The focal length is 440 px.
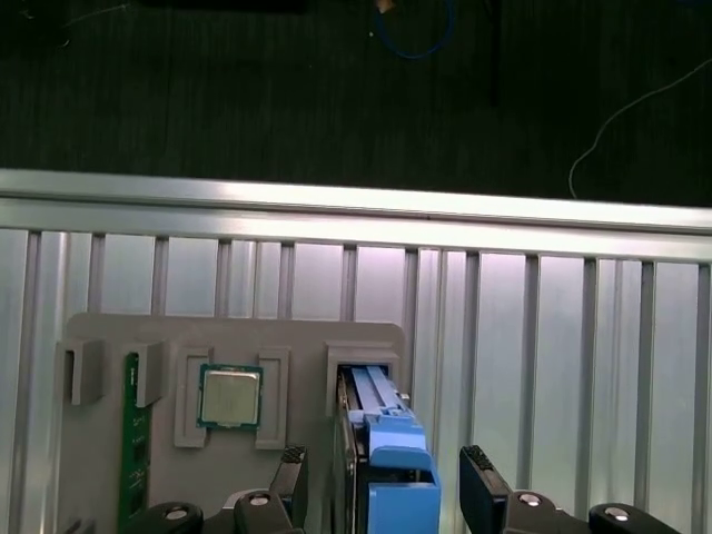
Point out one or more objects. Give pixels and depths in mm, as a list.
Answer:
- disk (389, 451): 120 mm
- green memory stick (129, 446): 243 mm
- holder (290, 339): 270 mm
- processor chip (230, 396): 256 mm

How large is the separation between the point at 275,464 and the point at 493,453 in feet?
0.456

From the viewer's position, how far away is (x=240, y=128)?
106.6 cm

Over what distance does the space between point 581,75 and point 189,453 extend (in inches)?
49.69

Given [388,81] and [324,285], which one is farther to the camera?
[388,81]

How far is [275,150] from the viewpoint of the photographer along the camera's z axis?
1.067 m

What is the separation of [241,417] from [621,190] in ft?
3.872

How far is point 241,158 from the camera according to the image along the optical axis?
1062mm

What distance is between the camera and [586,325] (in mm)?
289

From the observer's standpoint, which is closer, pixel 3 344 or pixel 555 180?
pixel 3 344

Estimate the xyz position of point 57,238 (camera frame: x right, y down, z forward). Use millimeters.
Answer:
(-187, -21, 272)

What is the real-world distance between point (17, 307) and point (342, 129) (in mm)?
906

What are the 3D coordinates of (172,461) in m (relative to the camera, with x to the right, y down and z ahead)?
(-0.112, 0.115, 0.266)

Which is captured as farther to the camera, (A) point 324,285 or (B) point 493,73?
(B) point 493,73

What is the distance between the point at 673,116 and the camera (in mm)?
1146

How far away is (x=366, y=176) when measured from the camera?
107.4 cm

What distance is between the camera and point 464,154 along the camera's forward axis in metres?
1.091

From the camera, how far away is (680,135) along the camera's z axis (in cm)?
114.4
